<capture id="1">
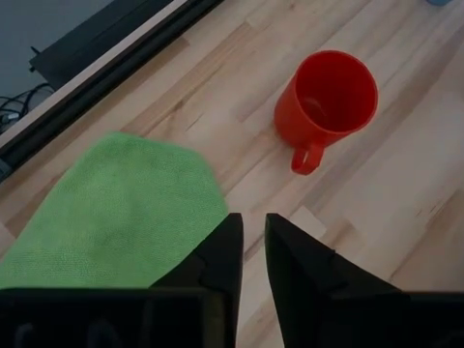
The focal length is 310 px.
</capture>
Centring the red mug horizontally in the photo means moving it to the left.
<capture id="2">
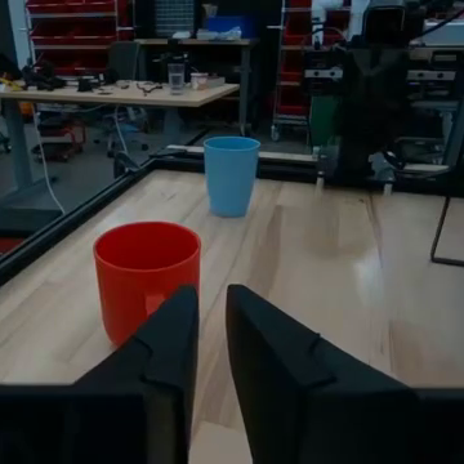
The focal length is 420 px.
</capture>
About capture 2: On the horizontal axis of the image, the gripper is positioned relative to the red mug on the right.
